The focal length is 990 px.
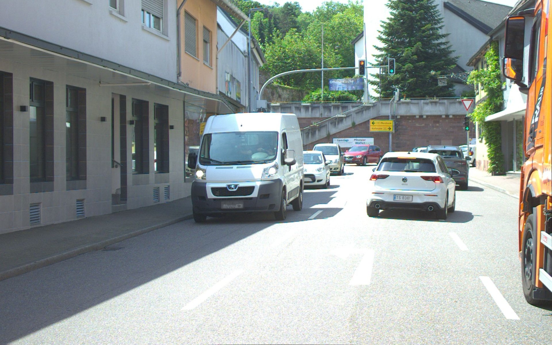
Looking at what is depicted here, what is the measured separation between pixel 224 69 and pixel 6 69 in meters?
19.6

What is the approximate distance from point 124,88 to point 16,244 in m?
8.30

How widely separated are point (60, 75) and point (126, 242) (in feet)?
13.8

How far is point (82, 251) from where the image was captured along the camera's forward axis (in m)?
15.2

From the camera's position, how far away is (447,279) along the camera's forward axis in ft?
38.6

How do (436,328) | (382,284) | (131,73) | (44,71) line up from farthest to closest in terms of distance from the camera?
(131,73) > (44,71) > (382,284) > (436,328)

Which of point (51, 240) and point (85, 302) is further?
point (51, 240)

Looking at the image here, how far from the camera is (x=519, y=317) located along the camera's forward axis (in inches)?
360

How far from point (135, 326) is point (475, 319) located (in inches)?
122

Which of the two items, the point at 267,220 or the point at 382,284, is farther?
the point at 267,220

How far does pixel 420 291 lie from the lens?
35.1 ft

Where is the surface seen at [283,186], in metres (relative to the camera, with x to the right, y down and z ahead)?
(0.20, 0.39, 21.55)

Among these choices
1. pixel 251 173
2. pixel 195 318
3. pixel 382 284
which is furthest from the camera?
pixel 251 173

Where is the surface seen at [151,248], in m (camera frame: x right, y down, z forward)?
(-2.04, 1.31, 16.31)

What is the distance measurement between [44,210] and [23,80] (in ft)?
8.63

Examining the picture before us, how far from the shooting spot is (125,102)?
24.3 metres

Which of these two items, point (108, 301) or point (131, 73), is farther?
point (131, 73)

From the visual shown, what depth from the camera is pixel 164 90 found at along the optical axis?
2473 centimetres

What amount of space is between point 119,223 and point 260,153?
160 inches

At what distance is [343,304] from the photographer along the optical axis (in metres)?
9.62

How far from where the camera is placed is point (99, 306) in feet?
33.3

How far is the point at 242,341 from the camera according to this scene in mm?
7931

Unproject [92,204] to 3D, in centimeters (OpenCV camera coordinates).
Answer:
(-395, 76, 2142)
